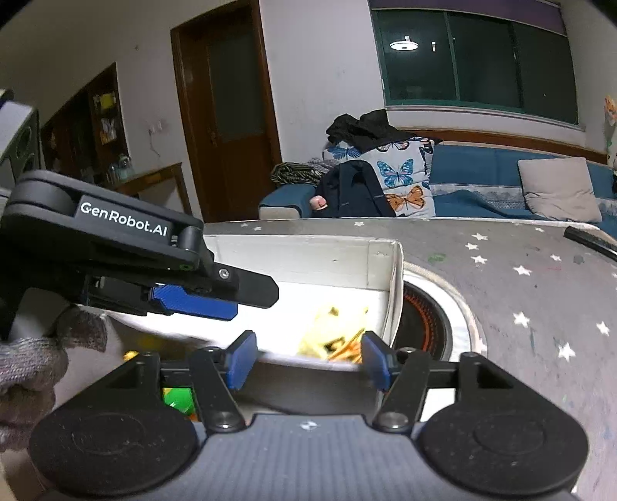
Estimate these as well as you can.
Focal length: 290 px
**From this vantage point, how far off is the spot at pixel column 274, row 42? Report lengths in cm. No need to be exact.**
161cm

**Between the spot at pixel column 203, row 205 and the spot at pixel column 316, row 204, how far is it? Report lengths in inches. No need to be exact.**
61in

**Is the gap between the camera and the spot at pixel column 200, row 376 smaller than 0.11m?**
Yes

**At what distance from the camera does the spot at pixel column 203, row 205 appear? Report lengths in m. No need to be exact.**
2.45m

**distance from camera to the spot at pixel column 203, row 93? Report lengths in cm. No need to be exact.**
209cm

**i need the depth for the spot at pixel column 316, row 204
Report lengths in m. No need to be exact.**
1.30m

